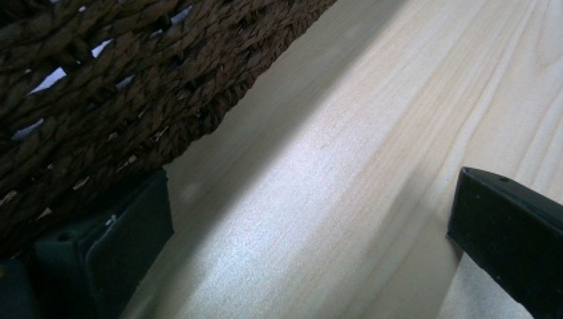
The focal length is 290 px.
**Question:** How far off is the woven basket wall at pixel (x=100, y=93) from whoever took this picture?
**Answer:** Somewhere near 7.0 centimetres.

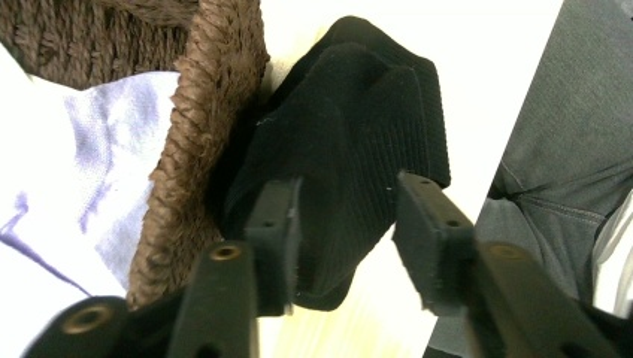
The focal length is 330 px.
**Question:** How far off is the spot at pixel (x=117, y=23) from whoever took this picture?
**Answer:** Somewhere near 17.1 centimetres.

